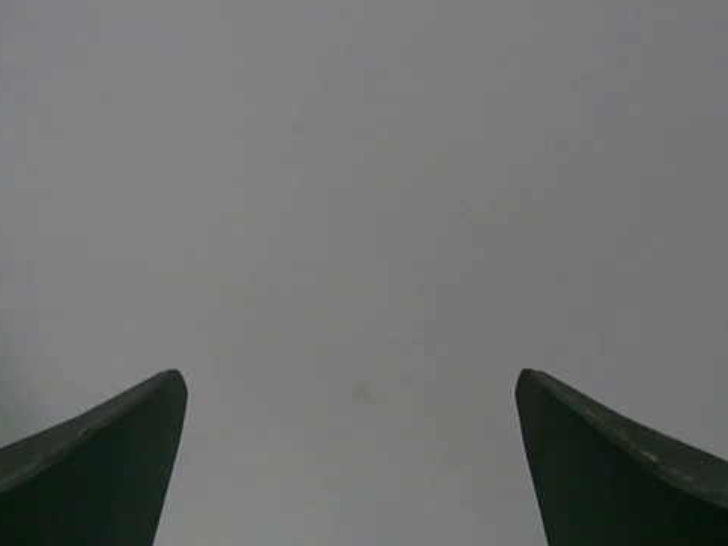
- Guess how far the surface at 354,354 is from the lens.
- roughly 12.0 inches
- Let me know the depth of the surface at 408,221.
- roughly 11.2 inches
- I need to know which is nearer the camera, the surface at 279,444 or the surface at 605,100.
- the surface at 605,100
- Which is the closer of the two, the surface at 471,176 or the surface at 238,509?
- the surface at 471,176
- Estimate the camera's range to the surface at 412,54.
- roughly 10.6 inches
